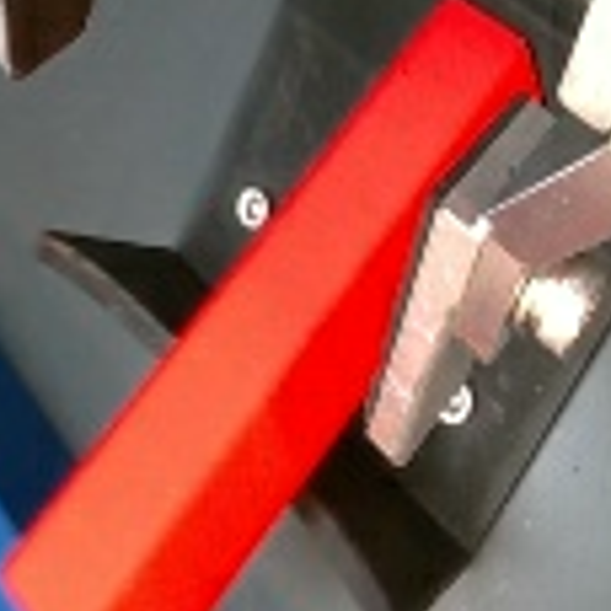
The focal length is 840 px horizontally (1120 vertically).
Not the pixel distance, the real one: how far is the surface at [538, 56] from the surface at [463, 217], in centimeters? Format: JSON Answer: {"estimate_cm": 11.8}
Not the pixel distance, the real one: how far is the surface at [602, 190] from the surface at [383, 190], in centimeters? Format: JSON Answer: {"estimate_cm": 9.6}
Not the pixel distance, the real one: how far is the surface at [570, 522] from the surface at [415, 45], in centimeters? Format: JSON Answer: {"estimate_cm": 10.6}
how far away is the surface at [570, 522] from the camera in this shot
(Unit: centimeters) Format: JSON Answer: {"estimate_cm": 24.3}
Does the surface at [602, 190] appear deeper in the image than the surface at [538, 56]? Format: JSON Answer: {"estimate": false}
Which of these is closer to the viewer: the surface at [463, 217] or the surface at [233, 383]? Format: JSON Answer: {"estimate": "surface at [463, 217]"}
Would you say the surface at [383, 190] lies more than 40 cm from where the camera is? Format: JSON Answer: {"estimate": false}
